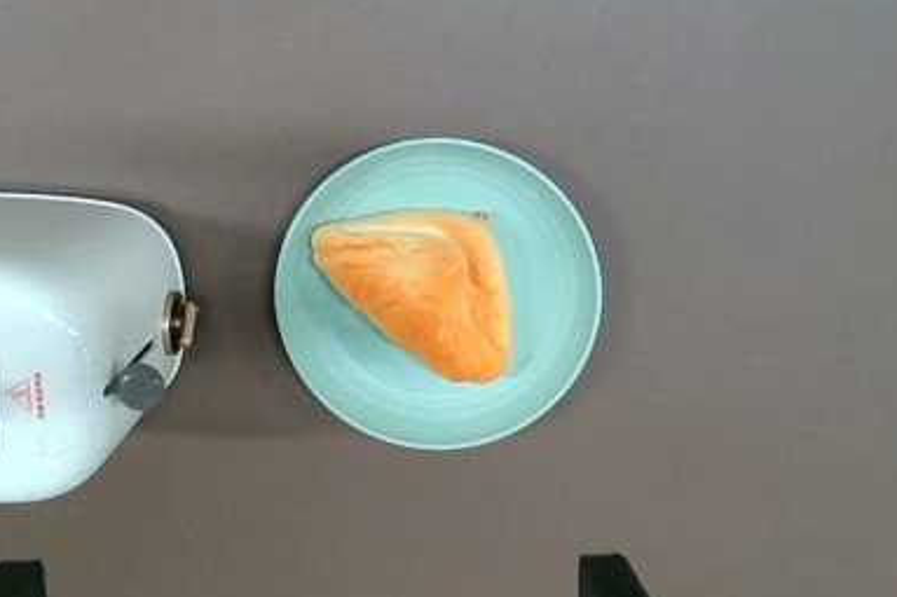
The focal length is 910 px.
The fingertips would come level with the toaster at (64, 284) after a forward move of 284 mm.
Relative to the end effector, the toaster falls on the left.
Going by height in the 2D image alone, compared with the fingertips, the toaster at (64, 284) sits higher.
